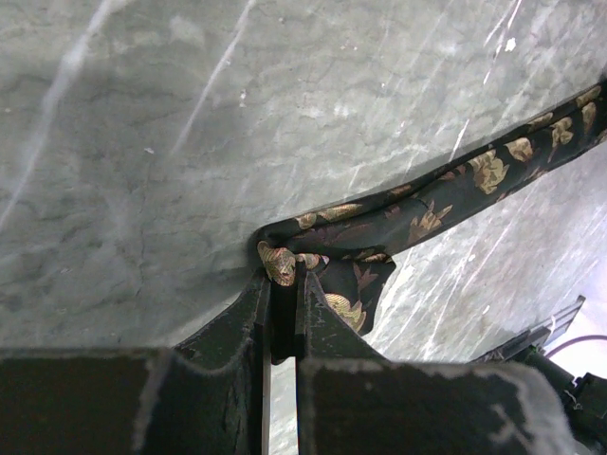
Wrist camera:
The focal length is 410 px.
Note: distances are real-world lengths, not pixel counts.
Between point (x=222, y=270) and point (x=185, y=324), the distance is two centimetres.
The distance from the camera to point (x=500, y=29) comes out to eighteen centimetres.
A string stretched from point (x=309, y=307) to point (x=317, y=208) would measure six centimetres.
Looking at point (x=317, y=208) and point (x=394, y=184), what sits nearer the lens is point (x=317, y=208).
